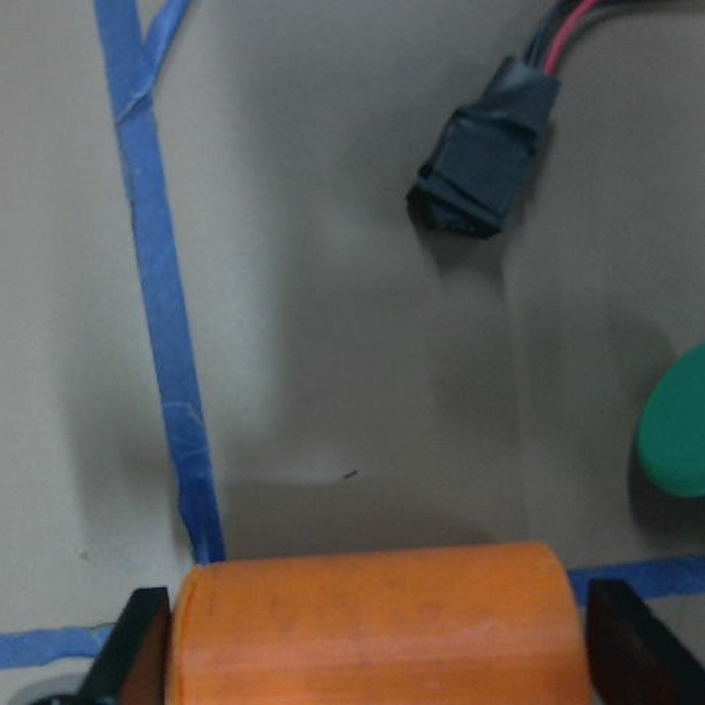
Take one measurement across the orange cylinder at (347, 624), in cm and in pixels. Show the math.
True size ≈ 7.8 cm
Endpoints: (174, 624), (579, 624)
Size in pixels = 579 - 174 = 405 px
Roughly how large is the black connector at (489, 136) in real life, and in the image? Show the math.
True size ≈ 3.8 cm
Endpoints: (446, 229), (524, 63)
Size in pixels = sqrt((524 - 446)^2 + (229 - 63)^2) = 183 px
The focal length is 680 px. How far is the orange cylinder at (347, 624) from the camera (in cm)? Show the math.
Depth = focal length * true size / size in pixels = 680 * 7.8 / 405 = 13.1 cm
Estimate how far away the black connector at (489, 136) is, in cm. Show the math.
Depth = focal length * true size / size in pixels = 680 * 3.8 / 183 = 14.1 cm
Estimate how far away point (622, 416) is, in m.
0.165
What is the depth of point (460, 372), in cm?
16.5
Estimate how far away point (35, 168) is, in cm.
16.3
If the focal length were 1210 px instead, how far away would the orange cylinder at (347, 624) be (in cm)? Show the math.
Depth = focal length * true size / size in pixels = 1210 * 7.8 / 405 = 23.3 cm
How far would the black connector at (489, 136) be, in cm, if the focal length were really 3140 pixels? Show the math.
Depth = focal length * true size / size in pixels = 3140 * 3.8 / 183 = 65.2 cm
